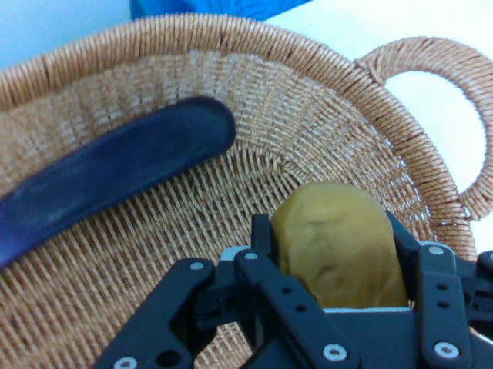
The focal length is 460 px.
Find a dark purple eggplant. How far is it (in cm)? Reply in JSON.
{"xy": [116, 173], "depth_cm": 25.4}
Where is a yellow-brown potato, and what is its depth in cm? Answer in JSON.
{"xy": [339, 246], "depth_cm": 15.2}
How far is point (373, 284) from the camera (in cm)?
14.9
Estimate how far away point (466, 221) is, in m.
0.25
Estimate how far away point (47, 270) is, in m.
0.27
